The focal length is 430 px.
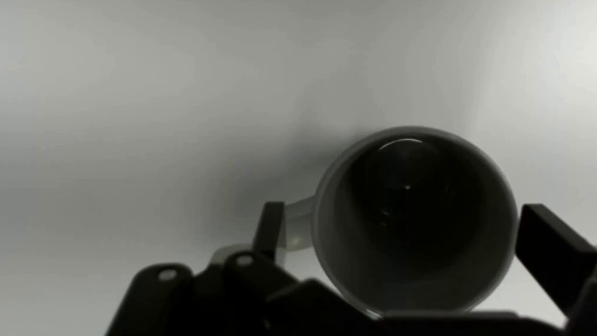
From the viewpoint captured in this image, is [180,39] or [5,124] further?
[5,124]

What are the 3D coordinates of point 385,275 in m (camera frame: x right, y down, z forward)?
(0.046, 0.056, 0.226)

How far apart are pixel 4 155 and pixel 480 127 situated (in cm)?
36.9

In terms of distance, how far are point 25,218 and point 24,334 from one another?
0.352 ft

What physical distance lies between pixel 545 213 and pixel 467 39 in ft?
0.567

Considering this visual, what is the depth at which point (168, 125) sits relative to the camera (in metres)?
0.332

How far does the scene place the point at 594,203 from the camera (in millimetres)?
280

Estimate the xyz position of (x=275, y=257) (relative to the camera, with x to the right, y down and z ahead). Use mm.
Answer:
(-7, 27, 131)

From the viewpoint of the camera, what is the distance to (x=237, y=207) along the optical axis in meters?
0.333

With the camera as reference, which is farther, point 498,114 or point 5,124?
point 5,124

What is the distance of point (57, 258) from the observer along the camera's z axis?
14.73 inches

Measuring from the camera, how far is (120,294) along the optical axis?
0.368m

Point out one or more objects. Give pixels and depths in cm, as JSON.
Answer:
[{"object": "mug", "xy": [414, 217], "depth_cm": 28.9}]

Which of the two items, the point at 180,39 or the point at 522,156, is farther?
the point at 180,39

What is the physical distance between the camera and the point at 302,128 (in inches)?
12.27

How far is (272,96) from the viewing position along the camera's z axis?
31.2 cm

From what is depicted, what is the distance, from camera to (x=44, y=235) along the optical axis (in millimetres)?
373

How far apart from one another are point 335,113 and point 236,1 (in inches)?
4.09
